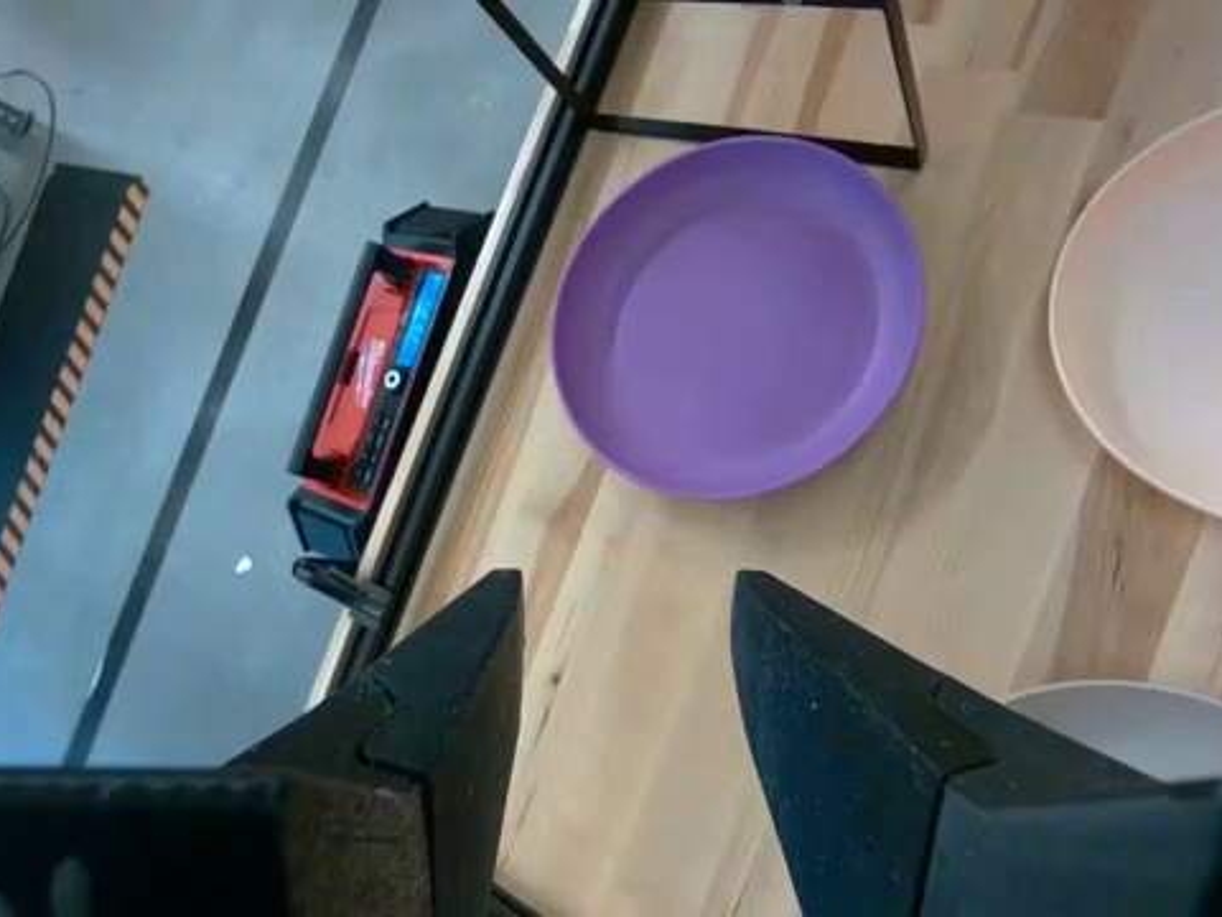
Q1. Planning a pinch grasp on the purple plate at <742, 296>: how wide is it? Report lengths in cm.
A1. 19.4 cm or so.

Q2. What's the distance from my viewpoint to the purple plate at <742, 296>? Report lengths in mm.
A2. 448 mm, roughly.

